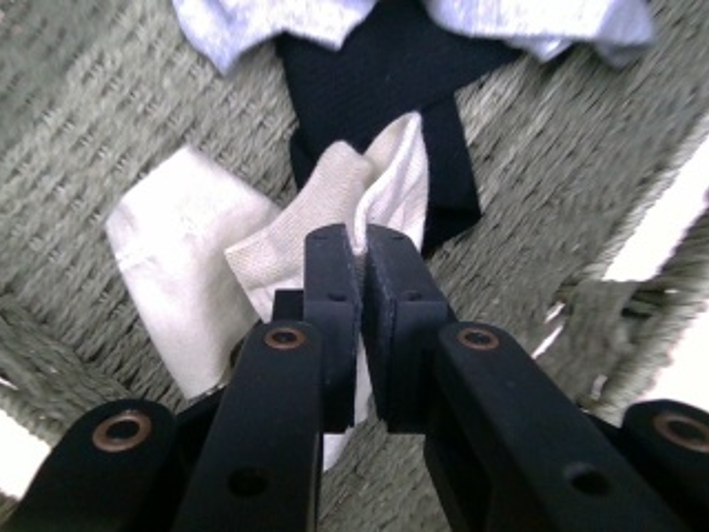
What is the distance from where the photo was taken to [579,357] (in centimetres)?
13.2

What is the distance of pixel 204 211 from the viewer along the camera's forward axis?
0.551ft

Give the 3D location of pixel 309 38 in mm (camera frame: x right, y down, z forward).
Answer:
(-19, -94, 197)

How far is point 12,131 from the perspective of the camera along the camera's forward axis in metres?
0.21

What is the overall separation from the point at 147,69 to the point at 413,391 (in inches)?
7.73

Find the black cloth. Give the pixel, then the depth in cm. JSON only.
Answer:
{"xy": [384, 76], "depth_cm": 20.3}

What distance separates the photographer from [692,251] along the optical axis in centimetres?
11.7

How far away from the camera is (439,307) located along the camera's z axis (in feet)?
0.28

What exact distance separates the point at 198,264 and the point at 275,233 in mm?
30

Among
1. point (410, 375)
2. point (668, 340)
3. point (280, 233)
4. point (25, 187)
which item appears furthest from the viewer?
point (25, 187)

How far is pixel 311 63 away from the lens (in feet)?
0.66

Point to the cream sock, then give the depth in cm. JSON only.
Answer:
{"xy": [173, 267], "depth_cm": 16.8}

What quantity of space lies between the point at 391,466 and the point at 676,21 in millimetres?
242

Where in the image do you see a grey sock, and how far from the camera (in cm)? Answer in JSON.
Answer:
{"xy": [262, 23], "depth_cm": 19.4}

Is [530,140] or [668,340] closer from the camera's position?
[668,340]

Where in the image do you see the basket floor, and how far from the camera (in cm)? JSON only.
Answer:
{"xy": [18, 134], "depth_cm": 20.7}

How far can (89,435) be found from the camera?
0.06m

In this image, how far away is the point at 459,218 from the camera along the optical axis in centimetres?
21.0

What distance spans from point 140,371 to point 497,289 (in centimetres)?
16.7

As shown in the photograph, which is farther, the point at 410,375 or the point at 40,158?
the point at 40,158

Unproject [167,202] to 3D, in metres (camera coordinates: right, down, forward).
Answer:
(-0.065, -0.022, 0.162)
